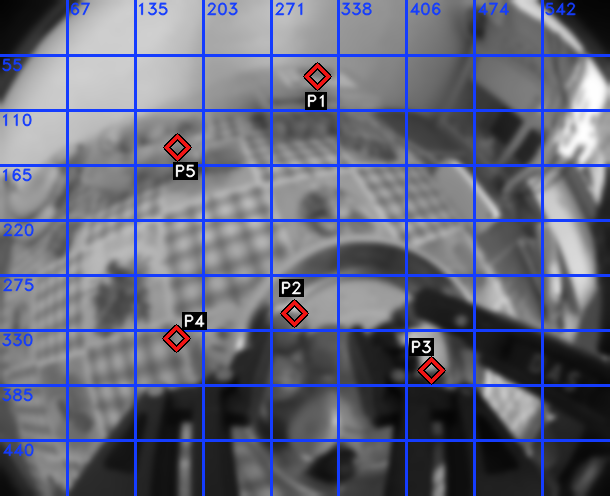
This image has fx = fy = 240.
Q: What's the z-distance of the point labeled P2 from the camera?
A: 7 inches
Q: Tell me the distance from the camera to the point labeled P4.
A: 7 inches
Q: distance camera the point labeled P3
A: 8 inches
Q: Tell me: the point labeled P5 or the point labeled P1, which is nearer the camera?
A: the point labeled P5
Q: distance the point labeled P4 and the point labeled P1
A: 15 inches
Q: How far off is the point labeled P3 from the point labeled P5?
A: 14 inches
